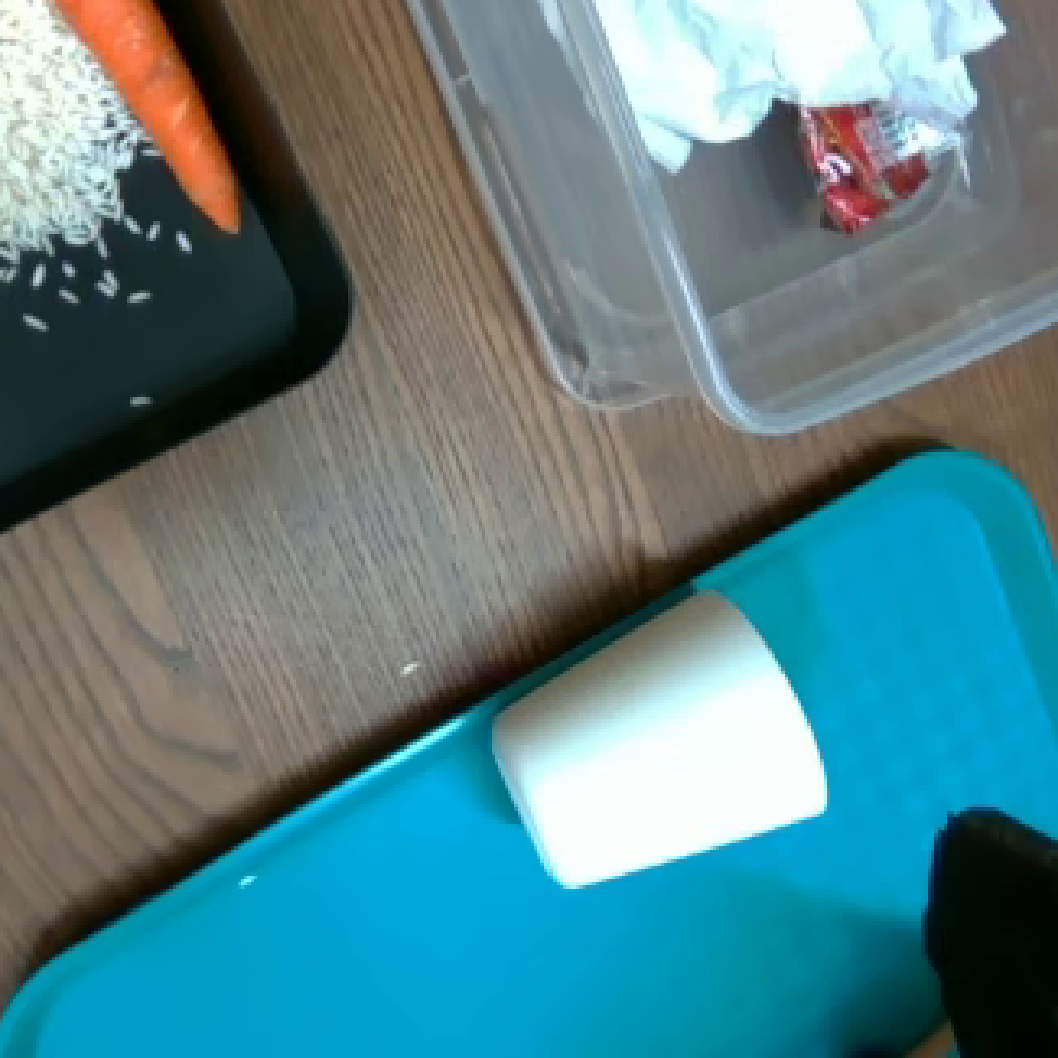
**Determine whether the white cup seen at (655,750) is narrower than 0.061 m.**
No

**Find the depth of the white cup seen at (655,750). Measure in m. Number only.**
0.319

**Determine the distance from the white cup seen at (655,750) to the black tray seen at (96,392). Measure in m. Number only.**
0.200

